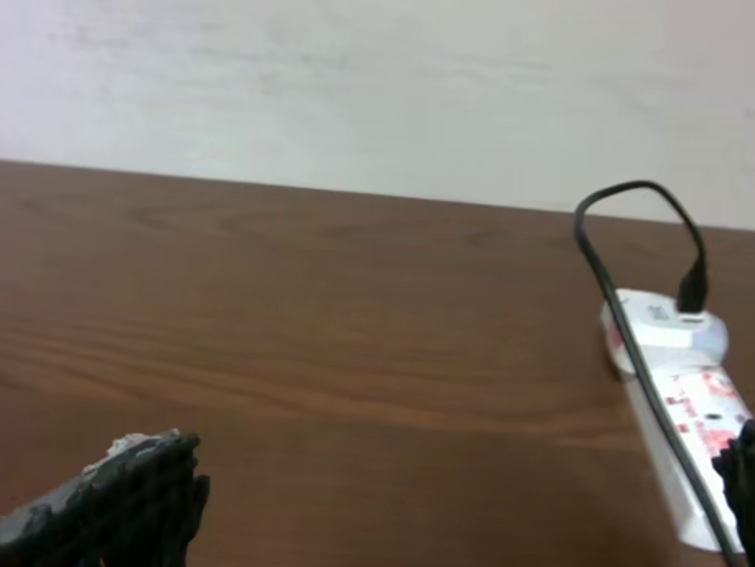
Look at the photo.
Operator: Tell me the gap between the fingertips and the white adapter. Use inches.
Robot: About 12.1 inches.
